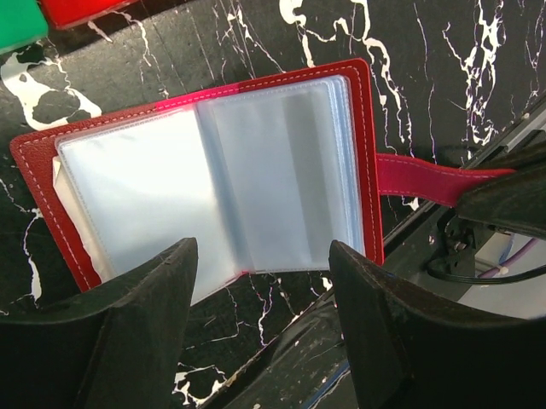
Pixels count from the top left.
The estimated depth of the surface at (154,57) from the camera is 6 inches.
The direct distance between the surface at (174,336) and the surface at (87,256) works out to 2 inches.
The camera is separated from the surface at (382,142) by 9 inches.
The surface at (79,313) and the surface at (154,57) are 5 inches apart.
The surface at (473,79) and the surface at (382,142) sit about 5 inches from each other.
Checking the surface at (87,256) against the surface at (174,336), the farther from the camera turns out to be the surface at (87,256).
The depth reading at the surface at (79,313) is 3 inches.
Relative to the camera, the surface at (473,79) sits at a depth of 11 inches.
